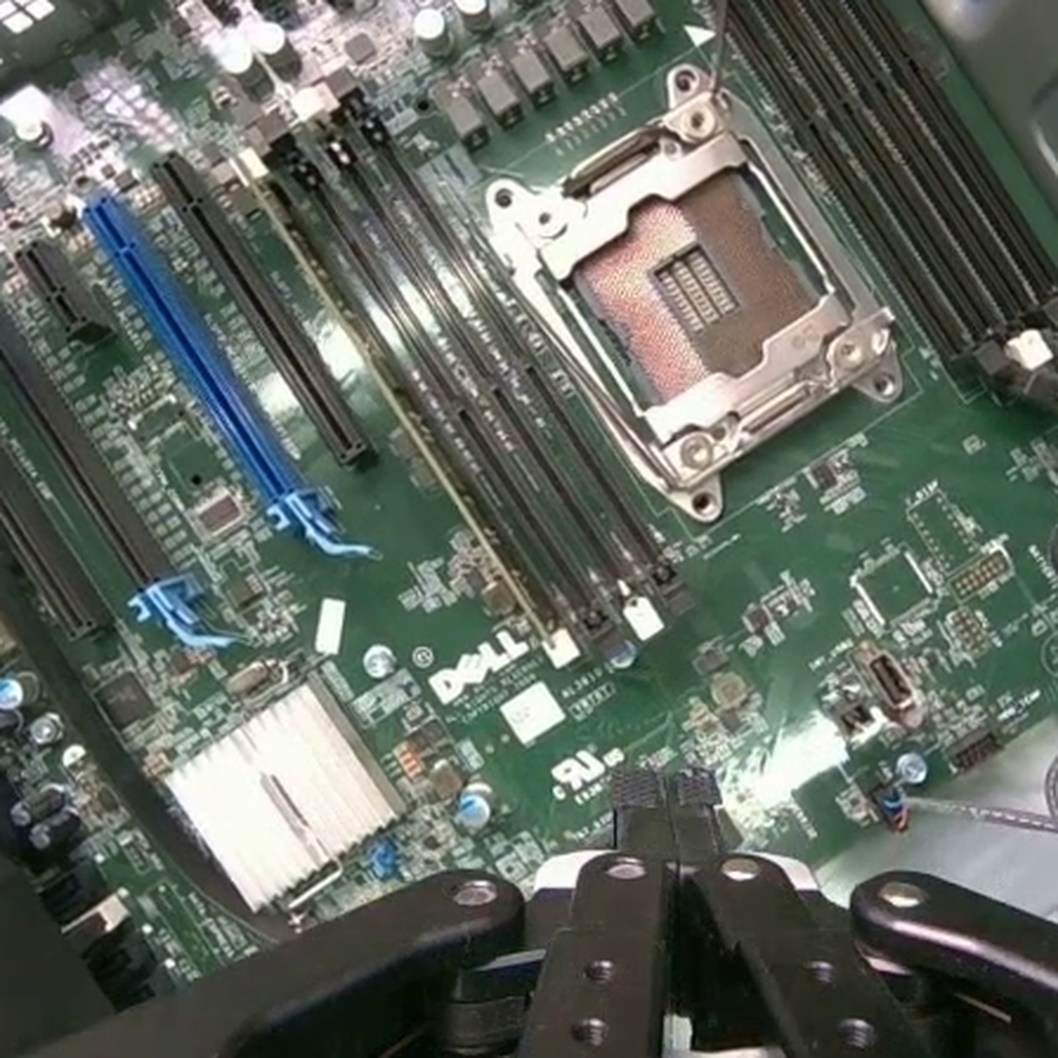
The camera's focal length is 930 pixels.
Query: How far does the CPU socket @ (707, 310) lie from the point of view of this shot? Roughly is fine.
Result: 24cm
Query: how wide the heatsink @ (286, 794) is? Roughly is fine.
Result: 5cm
